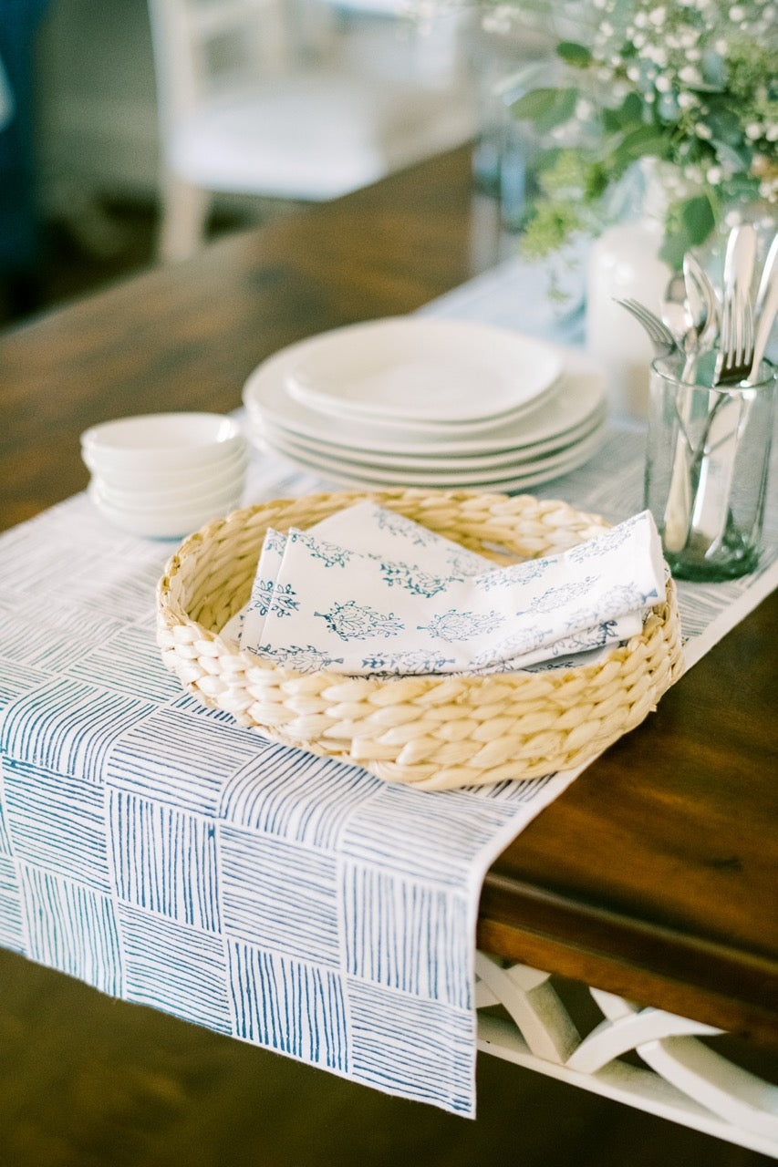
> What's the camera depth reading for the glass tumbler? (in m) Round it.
1.2
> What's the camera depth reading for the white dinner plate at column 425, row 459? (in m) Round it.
1.3
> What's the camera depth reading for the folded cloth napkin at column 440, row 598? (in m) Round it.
1.1
